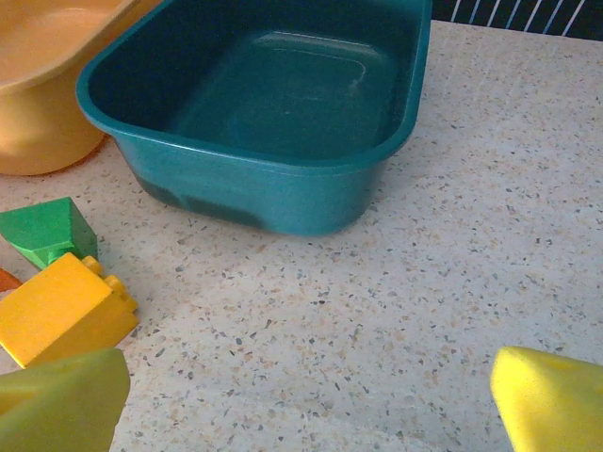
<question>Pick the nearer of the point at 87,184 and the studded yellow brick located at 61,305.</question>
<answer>The studded yellow brick located at 61,305 sits closer.</answer>
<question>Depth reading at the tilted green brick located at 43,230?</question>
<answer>Somewhere near 16.3 cm.</answer>
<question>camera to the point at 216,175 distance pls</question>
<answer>It's 16.8 cm away.</answer>
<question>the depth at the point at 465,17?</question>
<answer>Around 37.8 cm.</answer>
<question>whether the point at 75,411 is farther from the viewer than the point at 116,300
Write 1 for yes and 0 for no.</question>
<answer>0</answer>
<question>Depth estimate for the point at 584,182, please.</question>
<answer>Close to 24.0 cm.</answer>
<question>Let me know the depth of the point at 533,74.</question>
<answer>32.1 cm from the camera.</answer>
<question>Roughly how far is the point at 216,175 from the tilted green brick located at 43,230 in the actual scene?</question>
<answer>They're about 8.0 cm apart.</answer>
